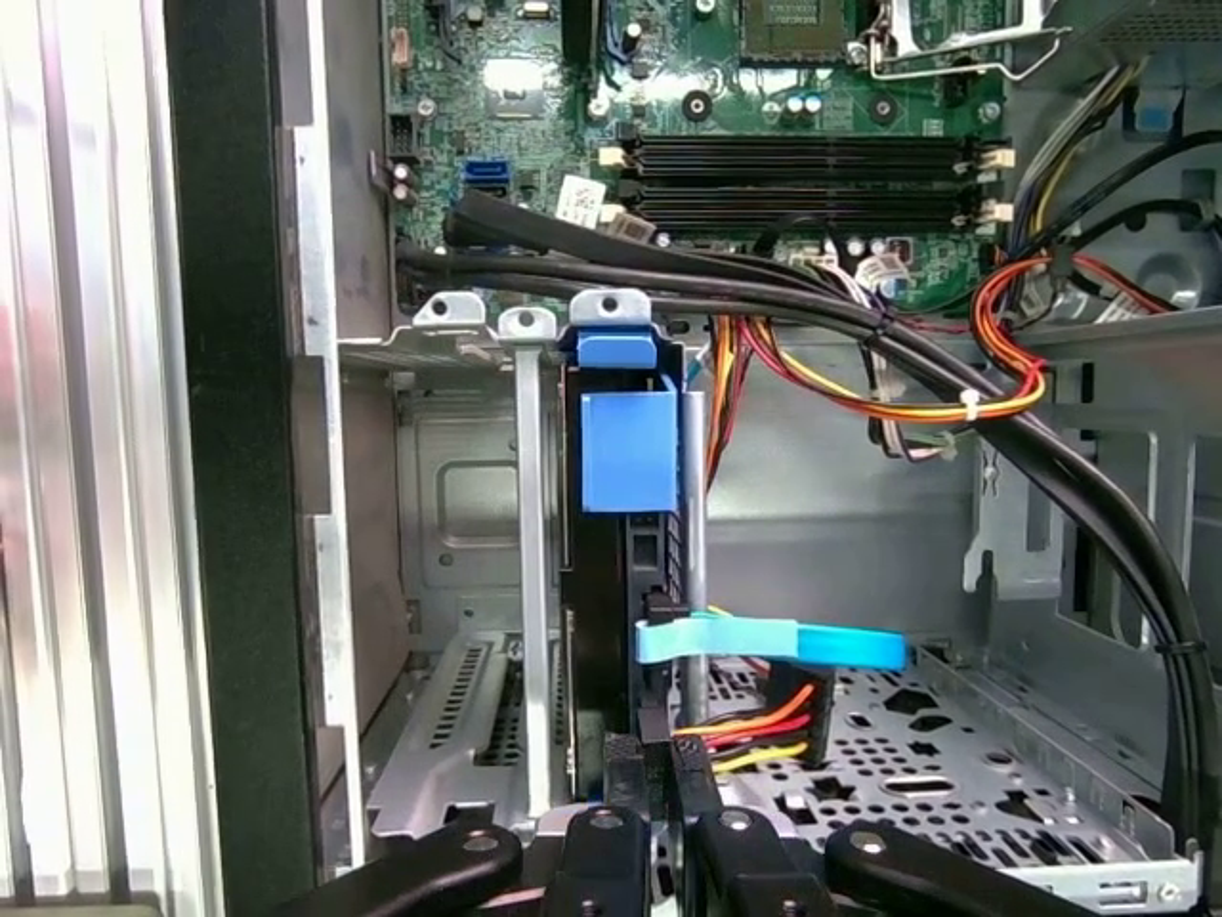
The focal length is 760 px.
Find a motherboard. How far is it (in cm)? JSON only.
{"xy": [728, 125], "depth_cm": 29.6}
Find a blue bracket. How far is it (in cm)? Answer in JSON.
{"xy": [816, 644], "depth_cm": 16.1}
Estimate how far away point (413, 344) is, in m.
0.177
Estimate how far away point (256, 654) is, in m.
0.148
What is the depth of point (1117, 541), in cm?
21.0
